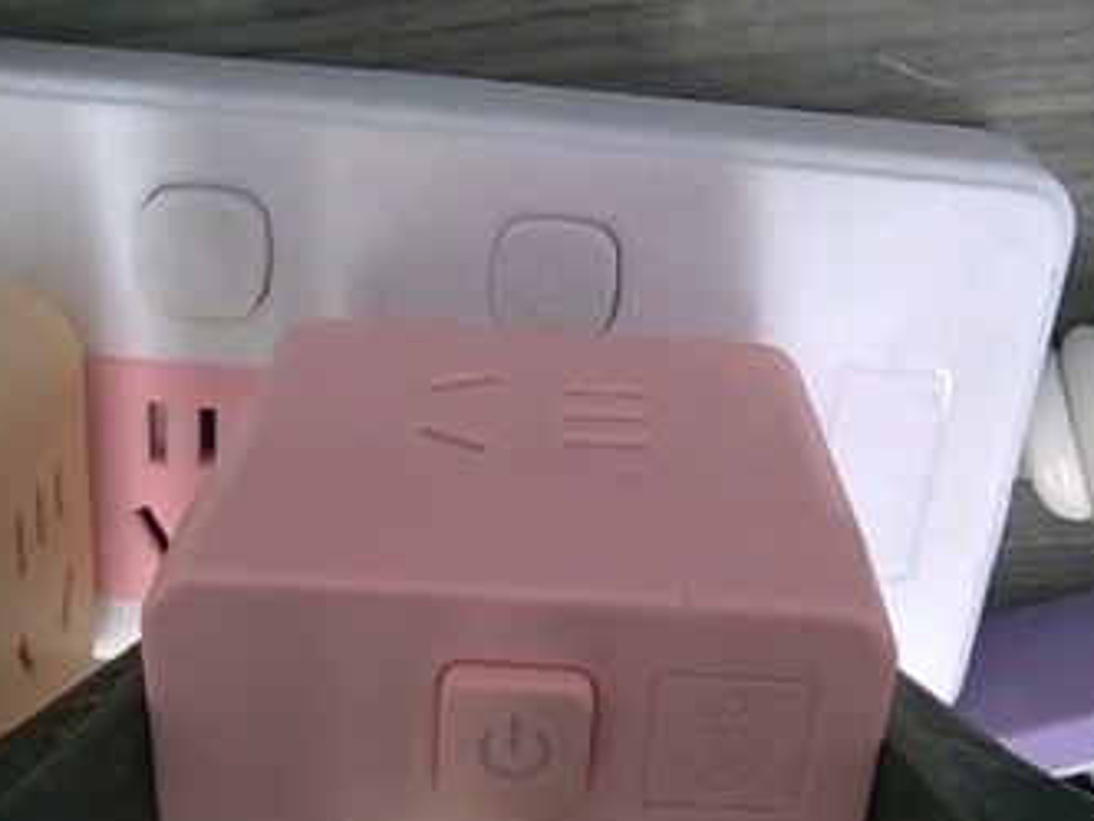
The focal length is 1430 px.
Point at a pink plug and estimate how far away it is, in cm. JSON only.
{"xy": [522, 647], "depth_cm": 10.9}
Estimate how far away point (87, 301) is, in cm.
17.2
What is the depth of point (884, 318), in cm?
17.3
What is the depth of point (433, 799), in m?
0.114
